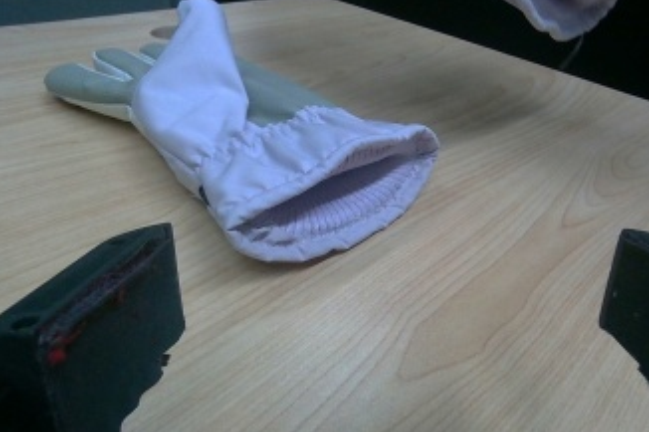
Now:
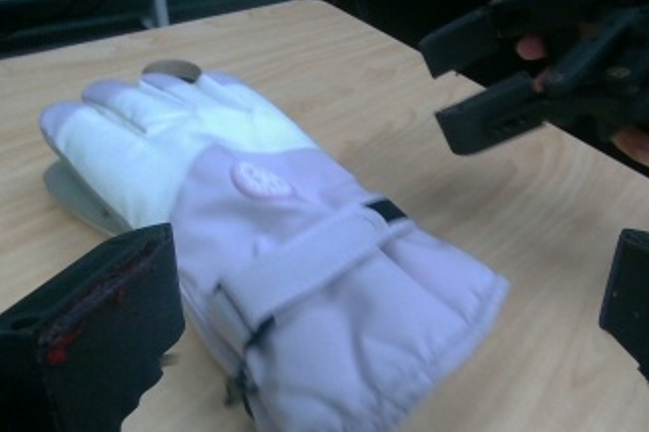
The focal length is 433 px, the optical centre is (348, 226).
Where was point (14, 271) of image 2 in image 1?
[5, 135]
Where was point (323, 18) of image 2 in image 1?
[322, 5]
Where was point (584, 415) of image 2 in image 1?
[575, 246]
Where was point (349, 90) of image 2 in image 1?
[342, 43]
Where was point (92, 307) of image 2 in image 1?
on the gripper
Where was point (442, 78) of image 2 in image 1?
[434, 39]
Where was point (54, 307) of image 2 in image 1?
on the gripper
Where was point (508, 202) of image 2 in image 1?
[496, 109]
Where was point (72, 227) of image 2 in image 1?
[65, 112]
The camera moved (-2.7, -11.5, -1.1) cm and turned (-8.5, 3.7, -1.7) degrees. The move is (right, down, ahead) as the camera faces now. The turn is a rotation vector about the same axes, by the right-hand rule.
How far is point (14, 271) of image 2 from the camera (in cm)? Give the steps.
Same point in image 1: (5, 135)
Lens distortion: small
With the camera's turn undone = (5, 135) rotated by (8.5, -3.7, 1.7) degrees = (-57, 46)
Shift in y = 46 − 271 = -225 px
Pixels from centre = 46 − 226 = -180 px
Depth = (focal length × move down − pixels from centre × move ahead) / shift = (433 × (-11.5) − (-180) × (-1.1)) / (-225) = (-4979.5 − 198) / (-225) = -5177.5 / (-225) = 23.0 cm
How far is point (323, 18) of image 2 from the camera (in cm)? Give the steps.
Same point in image 1: (322, 5)
Lens distortion: small
With the camera's turn undone = (322, 5) rotated by (8.5, -3.7, 1.7) degrees = (298, -86)
Shift in y = -86 − 18 = -104 px
Pixels from centre = -86 − 226 = -312 px
Depth = (focal length × move down − pixels from centre × move ahead) / shift = (433 × (-11.5) − (-312) × (-1.1)) / (-104) = (-4979.5 − 343.2) / (-104) = -5322.7 / (-104) = 51.2 cm
